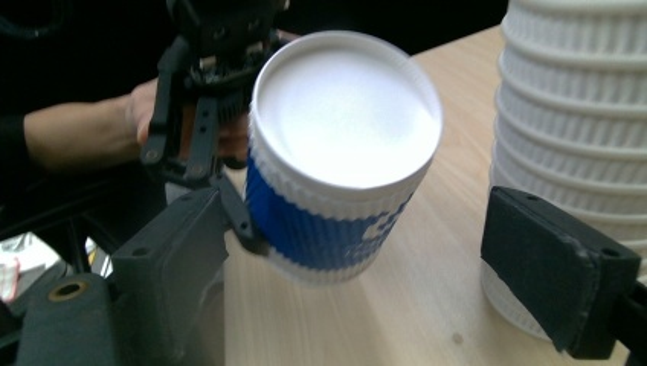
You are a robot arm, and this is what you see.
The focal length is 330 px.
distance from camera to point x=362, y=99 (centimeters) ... 11
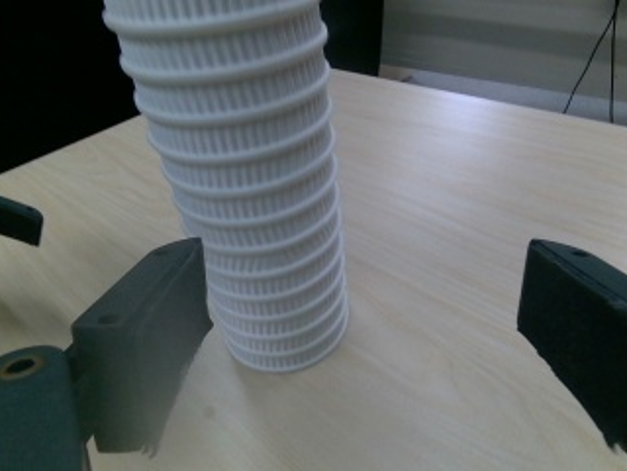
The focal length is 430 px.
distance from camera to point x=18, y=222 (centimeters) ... 26
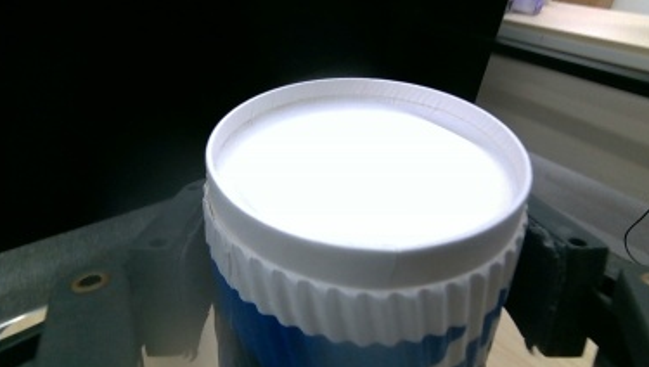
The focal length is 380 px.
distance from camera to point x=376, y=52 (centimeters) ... 115
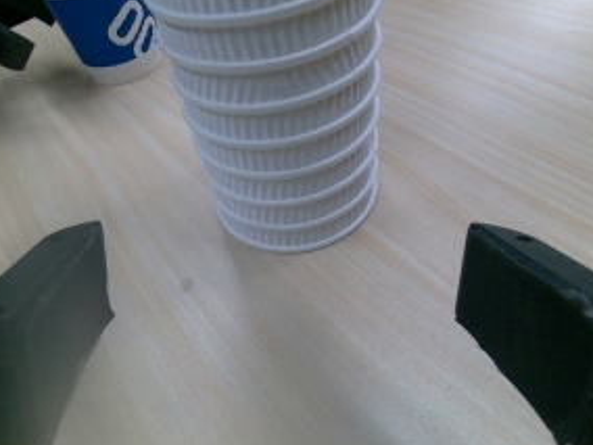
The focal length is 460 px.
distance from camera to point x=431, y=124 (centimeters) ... 25
